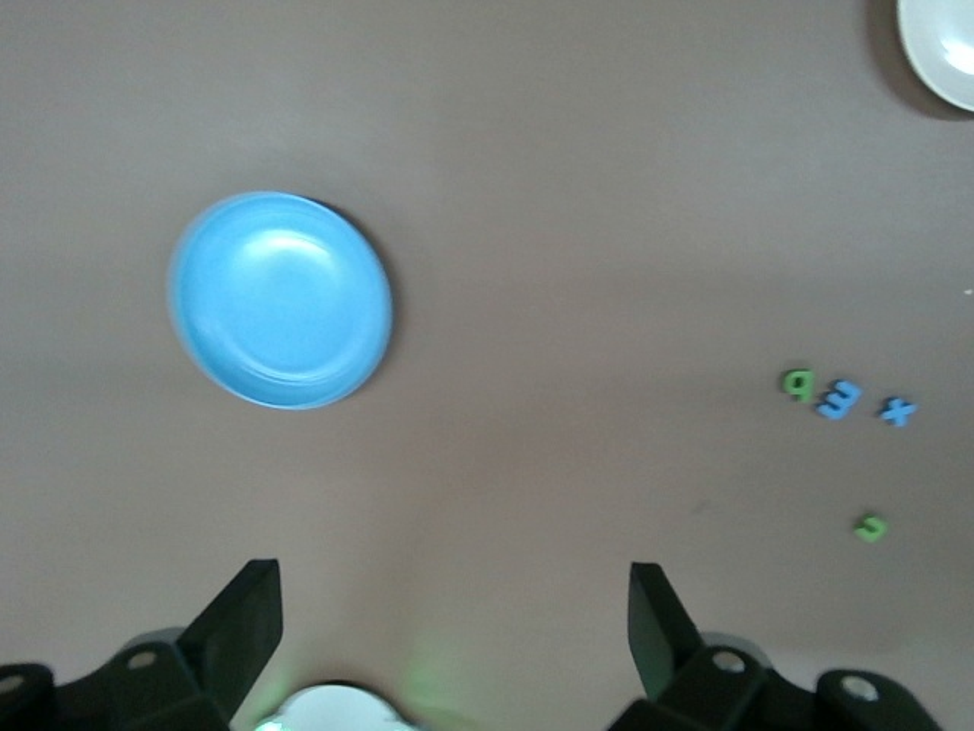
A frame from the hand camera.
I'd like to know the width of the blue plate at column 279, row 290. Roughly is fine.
about 21 centimetres

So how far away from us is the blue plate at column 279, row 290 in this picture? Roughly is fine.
about 55 centimetres

